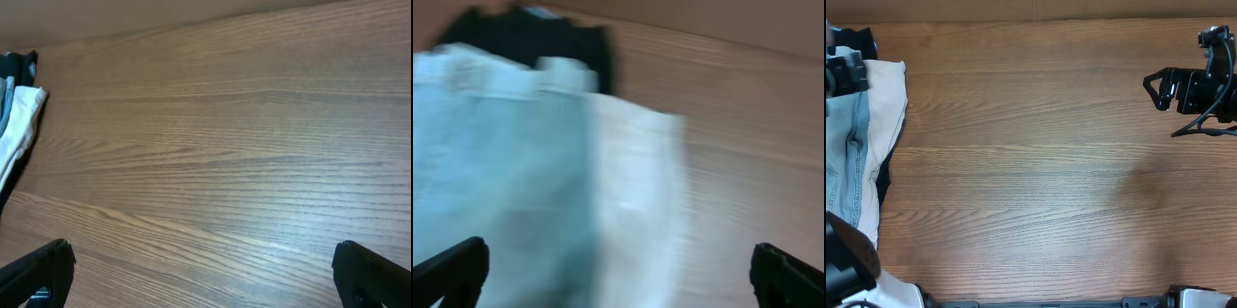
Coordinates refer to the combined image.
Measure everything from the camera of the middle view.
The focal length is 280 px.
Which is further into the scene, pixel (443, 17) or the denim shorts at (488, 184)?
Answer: Pixel (443, 17) is further.
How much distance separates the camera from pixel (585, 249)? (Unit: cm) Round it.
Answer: That's 27 cm.
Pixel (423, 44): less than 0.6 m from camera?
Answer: yes
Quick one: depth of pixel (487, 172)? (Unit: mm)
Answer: That's 282 mm.
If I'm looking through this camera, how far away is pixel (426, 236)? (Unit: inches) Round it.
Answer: Approximately 10 in.
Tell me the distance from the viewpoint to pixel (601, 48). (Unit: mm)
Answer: Around 364 mm.
